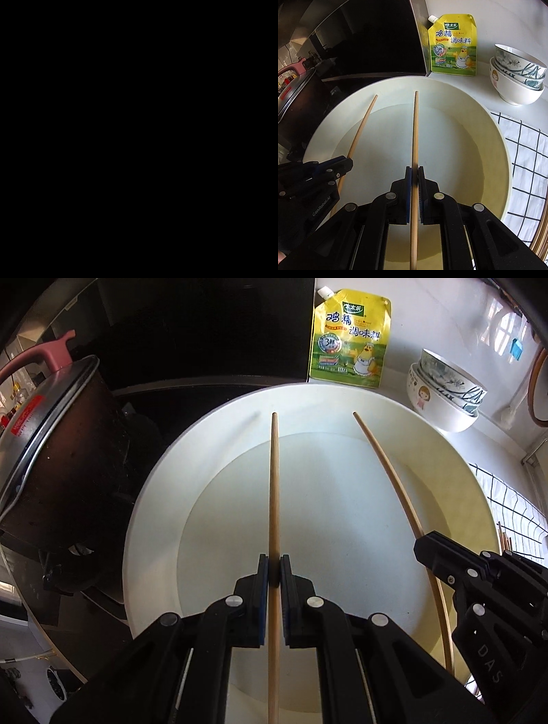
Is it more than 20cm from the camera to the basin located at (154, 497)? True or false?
false
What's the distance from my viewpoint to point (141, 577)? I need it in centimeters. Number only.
10.8
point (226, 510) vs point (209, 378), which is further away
point (209, 378)
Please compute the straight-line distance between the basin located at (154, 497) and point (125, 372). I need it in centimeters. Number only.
38.3
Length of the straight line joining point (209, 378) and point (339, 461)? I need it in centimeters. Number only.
26.7
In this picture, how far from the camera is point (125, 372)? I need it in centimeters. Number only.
28.0
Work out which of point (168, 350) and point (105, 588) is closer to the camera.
point (105, 588)
